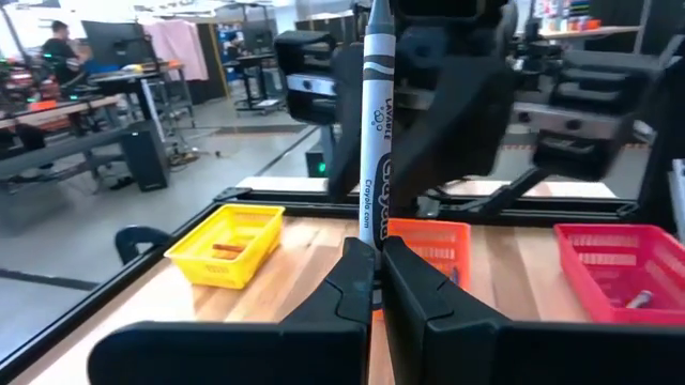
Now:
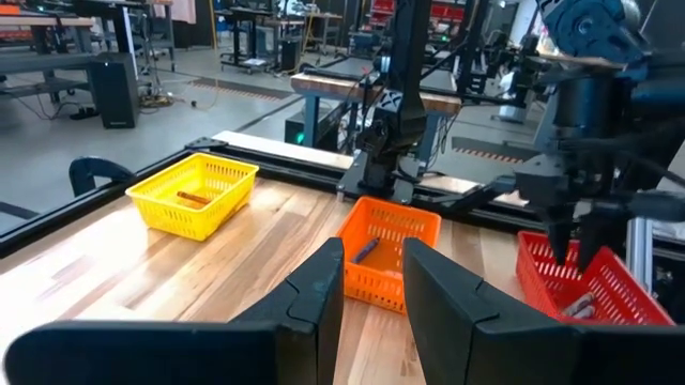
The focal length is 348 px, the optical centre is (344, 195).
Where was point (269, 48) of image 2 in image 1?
[278, 87]
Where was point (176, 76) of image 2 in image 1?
[198, 131]
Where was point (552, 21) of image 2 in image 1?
moved
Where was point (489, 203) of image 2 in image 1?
[518, 200]
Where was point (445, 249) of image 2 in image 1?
[481, 256]
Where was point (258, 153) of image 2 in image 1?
[282, 193]
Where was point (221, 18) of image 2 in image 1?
[230, 69]
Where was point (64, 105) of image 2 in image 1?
[104, 178]
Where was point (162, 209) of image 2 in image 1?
[200, 264]
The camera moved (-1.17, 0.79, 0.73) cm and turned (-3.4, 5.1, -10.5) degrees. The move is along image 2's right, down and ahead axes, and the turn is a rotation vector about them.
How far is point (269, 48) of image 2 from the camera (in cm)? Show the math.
Same point in image 1: (278, 87)
Lens distortion: small
With the camera's turn undone = (278, 87) rotated by (3.4, -5.1, 10.5) degrees = (267, 48)
Disparity in x = 267 - 269 = -2 px, too small to triangulate
Depth ~ 554.8 cm
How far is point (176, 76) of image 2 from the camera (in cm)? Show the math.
Same point in image 1: (198, 131)
Lens distortion: small
With the camera's turn undone = (198, 131) rotated by (3.4, -5.1, 10.5) degrees = (175, 76)
Disparity in x = 175 - 176 = -1 px, too small to triangulate
Depth ~ 489.9 cm
